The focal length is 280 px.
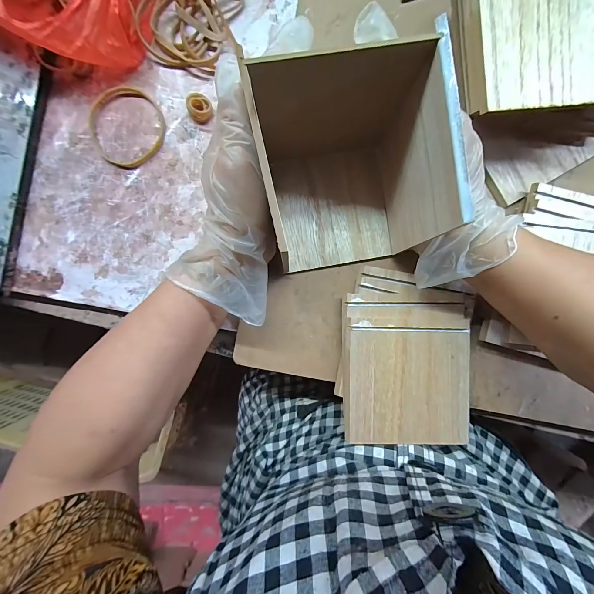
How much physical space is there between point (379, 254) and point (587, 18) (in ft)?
0.696

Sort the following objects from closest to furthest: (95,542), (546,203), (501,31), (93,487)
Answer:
(95,542) → (93,487) → (501,31) → (546,203)

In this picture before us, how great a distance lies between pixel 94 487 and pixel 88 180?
246 mm

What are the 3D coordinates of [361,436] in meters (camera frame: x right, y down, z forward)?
(0.056, 0.120, 0.238)

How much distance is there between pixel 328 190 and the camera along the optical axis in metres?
0.248

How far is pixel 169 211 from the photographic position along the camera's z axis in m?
0.250

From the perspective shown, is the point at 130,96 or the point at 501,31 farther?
the point at 130,96

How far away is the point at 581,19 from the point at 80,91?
15.93 inches

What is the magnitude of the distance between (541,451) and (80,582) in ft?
3.151

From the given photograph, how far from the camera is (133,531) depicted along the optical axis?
6.79 inches

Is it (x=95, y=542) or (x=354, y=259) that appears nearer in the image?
(x=95, y=542)

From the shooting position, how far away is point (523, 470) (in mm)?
283

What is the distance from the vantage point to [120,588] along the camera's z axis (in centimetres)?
14.4

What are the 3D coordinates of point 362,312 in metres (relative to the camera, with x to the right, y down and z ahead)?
(0.057, 0.014, 0.241)

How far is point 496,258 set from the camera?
0.599 feet

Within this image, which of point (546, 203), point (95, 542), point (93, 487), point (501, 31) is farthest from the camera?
point (546, 203)

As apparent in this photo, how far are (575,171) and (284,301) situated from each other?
0.957 ft

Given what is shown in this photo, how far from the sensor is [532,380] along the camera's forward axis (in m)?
0.255

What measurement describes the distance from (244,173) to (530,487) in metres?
0.394

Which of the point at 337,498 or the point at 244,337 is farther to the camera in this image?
the point at 244,337

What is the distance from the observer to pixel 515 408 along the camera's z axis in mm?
256

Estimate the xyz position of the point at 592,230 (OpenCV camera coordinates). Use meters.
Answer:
(0.246, -0.056, 0.229)

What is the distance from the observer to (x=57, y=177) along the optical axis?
25.2 centimetres
